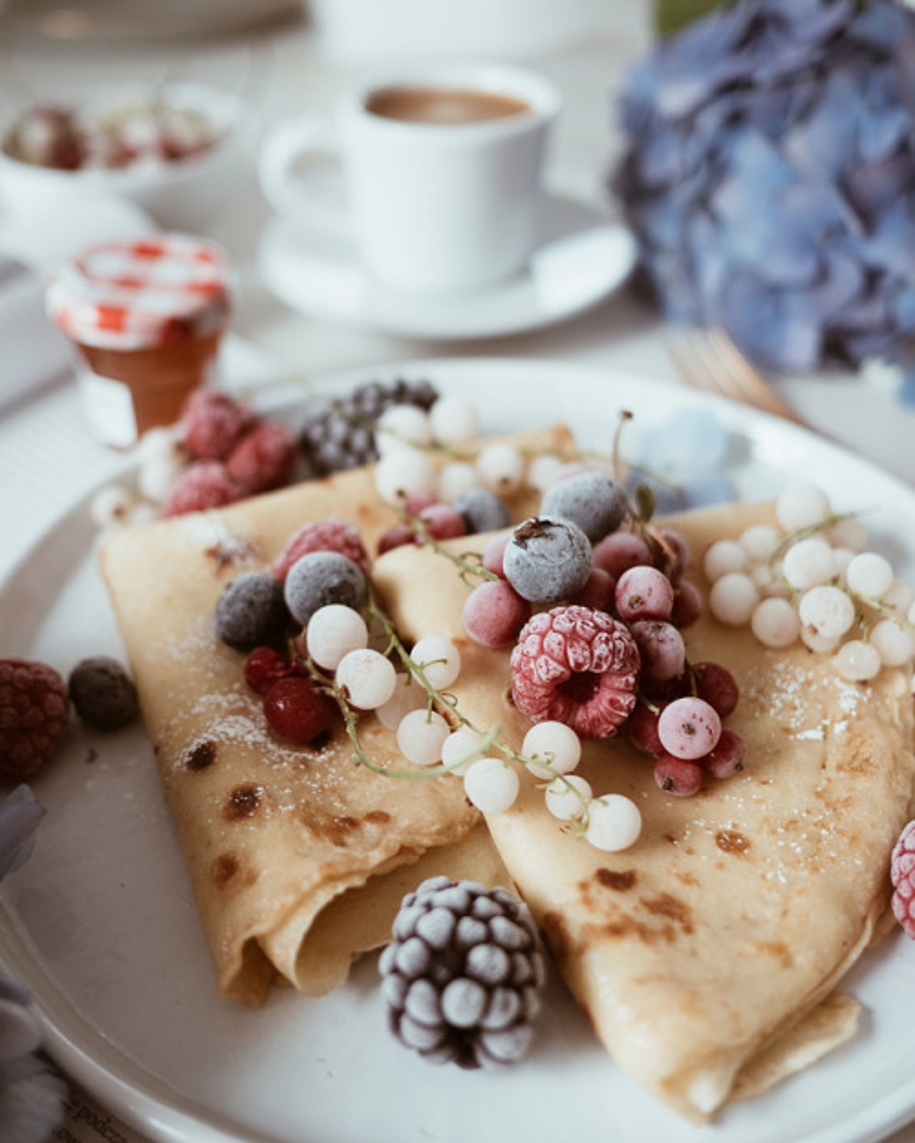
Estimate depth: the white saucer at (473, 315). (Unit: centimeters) It's about 45.7 cm away.
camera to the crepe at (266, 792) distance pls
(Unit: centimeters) Maybe 31.6 cm.
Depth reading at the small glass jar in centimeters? The depth is 41.0 cm.
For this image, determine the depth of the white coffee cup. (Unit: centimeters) Approximately 44.2 cm.
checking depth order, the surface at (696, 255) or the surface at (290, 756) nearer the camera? Closer: the surface at (290, 756)
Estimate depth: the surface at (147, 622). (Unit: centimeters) It's about 35.0 cm away.
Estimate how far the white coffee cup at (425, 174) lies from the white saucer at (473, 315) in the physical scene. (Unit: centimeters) It comes to 4.0 cm.
